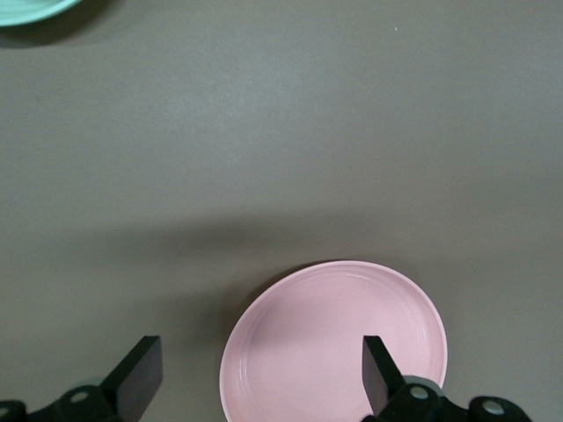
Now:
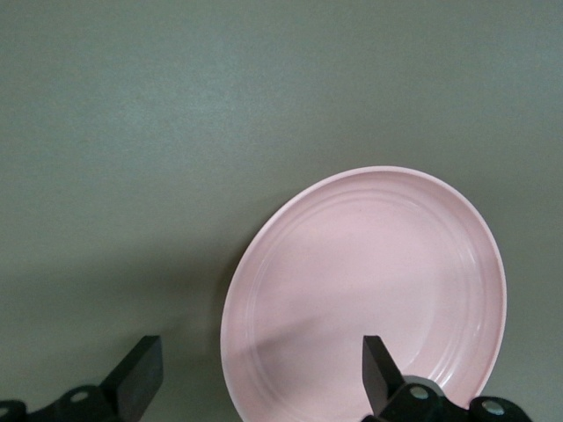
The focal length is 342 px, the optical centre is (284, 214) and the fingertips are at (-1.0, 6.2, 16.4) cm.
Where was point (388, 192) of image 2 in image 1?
[364, 274]
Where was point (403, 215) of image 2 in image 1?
[375, 292]
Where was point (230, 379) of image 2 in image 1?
[225, 396]
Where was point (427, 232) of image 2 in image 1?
[392, 307]
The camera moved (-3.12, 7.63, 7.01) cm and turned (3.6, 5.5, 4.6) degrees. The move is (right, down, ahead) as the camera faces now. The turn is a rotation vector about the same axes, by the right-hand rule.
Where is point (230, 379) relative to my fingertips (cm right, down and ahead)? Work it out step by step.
In image 1: (225, 396)
Lens distortion: small
With the camera's turn undone = (225, 396) rotated by (-3.6, -5.5, -4.6) degrees = (204, 434)
Disparity in y = 434 - 379 = 55 px
Pixels from centre = 434 - 214 = 220 px
Depth = (focal length · move down - pixels from centre · move ahead) / disparity = (342 · 7.63 - 220 · 7.01) / 55 = (2609.46 - 1542.2) / 55 = 1067.26 / 55 = 19.4 cm
Right of the camera = (x - centre x) · depth / focal length = (230 - 284) · 19.4 / 342 = -3.1 cm
Down from the camera = (y - centre y) · depth / focal length = (379 - 214) · 19.4 / 342 = 9.4 cm
From the fingertips = (right, down, depth) - fingertips = (-3.1, 9.4, 19.4) - (-1.0, 6.2, 16.4) = (-2.1, 3.2, 3.0) cm
Between the fingers? no
